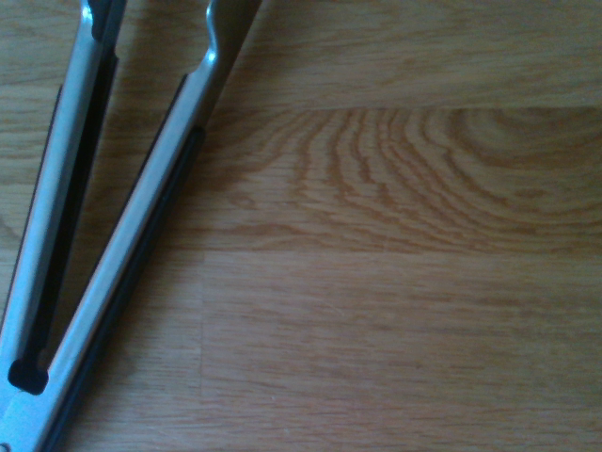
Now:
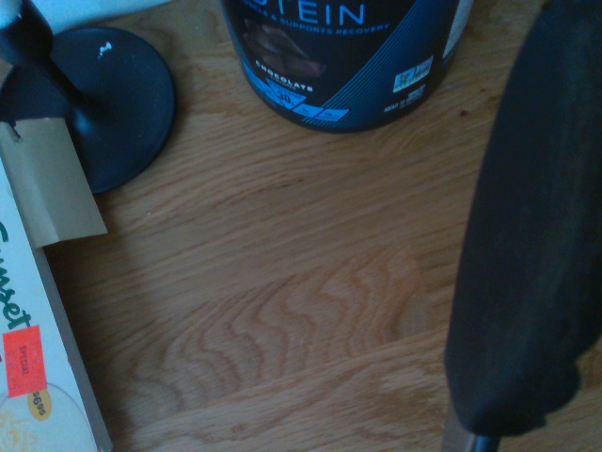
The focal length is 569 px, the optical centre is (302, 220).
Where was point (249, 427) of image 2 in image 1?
out of view
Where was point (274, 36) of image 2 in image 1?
out of view
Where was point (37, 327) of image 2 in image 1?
out of view
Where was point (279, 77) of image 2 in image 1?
out of view
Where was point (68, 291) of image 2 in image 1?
out of view
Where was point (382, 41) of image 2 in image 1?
out of view
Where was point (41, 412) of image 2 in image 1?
out of view
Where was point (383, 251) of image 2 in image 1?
out of view
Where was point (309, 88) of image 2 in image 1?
out of view
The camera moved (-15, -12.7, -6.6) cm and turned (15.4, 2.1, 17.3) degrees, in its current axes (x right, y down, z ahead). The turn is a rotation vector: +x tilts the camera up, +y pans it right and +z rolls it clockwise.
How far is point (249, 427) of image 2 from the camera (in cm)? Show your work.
In image 1: out of view, so can't triangulate
Depth ≈ 29.0 cm
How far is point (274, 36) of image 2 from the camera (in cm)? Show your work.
In image 1: out of view, so can't triangulate
Depth ≈ 25.3 cm
